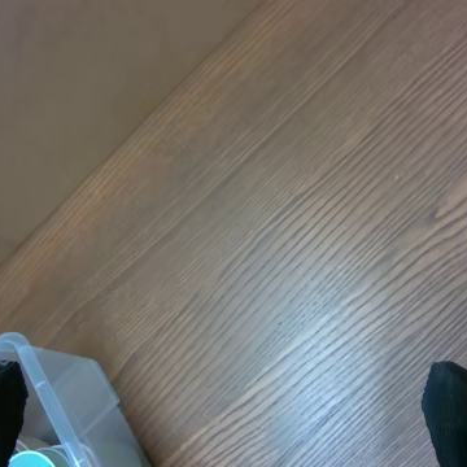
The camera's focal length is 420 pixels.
finger alignment to the container @ (73, 419): left: 0.134 m, down: 0.245 m
depth to the container @ (73, 419): 0.384 m
